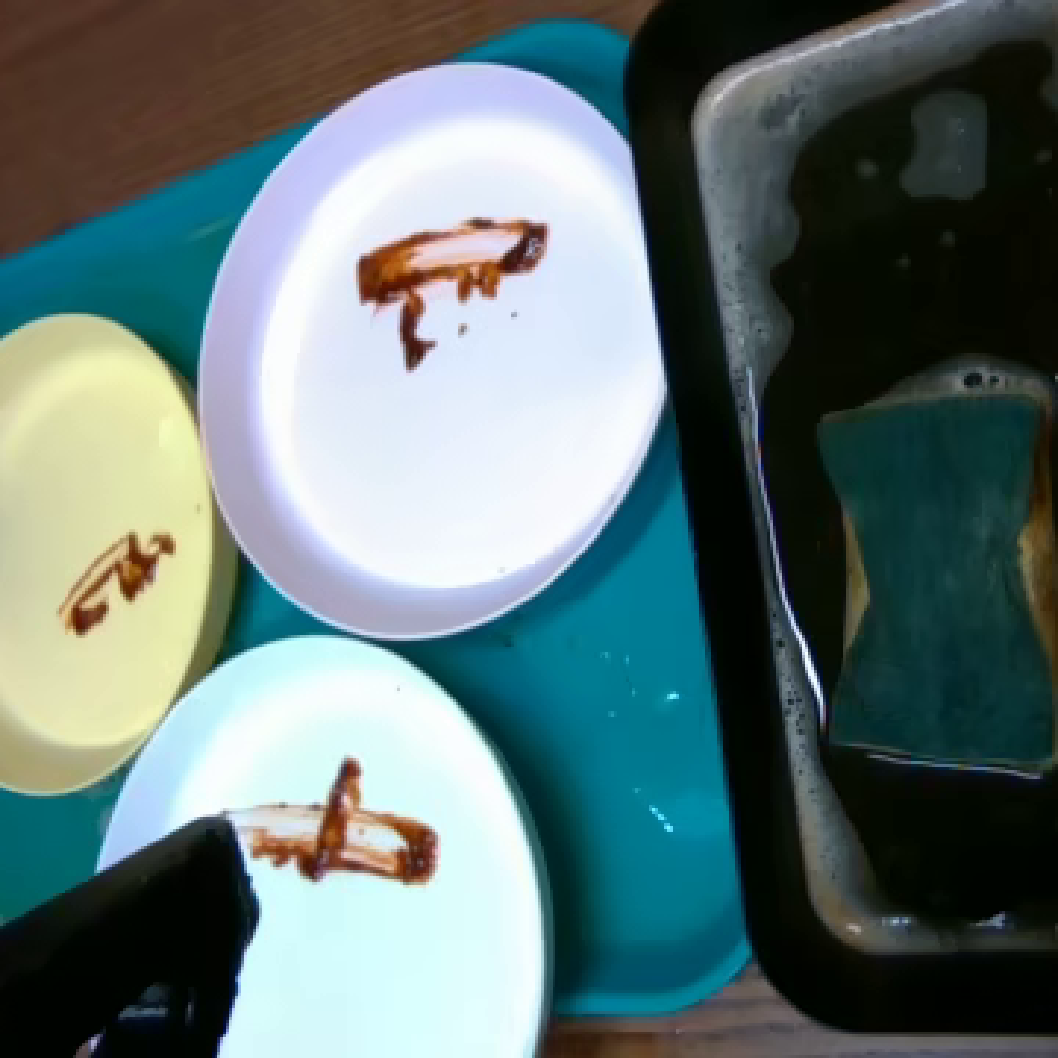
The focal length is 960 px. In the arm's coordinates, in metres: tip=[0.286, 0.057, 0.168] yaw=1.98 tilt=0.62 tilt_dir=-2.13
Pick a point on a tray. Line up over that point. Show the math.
Tray: at (574, 677)
Spot straight below the gripper: (896, 711)
Error right in the image ≈ -0.102 m
Error up in the image ≈ 0.002 m
Image right, in the arm's axes = (cos(yaw), sin(yaw)) = (cos(1.98), sin(1.98)) = (-0.398, 0.917)
Image up, in the arm's axes = (-sin(yaw), cos(yaw)) = (-0.917, -0.398)
Move = error right × image right + error up × image up = -0.102 × (-0.398, 0.917) + 0.002 × (-0.917, -0.398) = (0.039, -0.094) m
Goal = tip + move = (0.286, 0.057) + (0.039, -0.094) = (0.325, -0.037) m
Length of the move = √(0.039² + (-0.094)²) = 0.102 m
Lined up before the move (within 0.02 m)? 0.102 ≥ 0.02, so no
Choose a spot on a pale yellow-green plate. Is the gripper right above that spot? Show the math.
Pale yellow-green plate: at (66, 459)
Spot straight below the gripper: (896, 711)
Error right in the image ≈ -0.341 m
Error up in the image ≈ 0.080 m
Image right, in the arm's axes = (cos(yaw), sin(yaw)) = (cos(1.98), sin(1.98)) = (-0.398, 0.917)
Image up, in the arm's axes = (-sin(yaw), cos(yaw)) = (-0.917, -0.398)
Move = error right × image right + error up × image up = -0.341 × (-0.398, 0.917) + 0.080 × (-0.917, -0.398) = (0.062, -0.345) m
Goal = tip + move = (0.286, 0.057) + (0.062, -0.345) = (0.348, -0.288) m
Length of the move = √(0.062² + (-0.345)²) = 0.351 m
Lined up (within 0.02 m)? 0.351 ≥ 0.02, so no
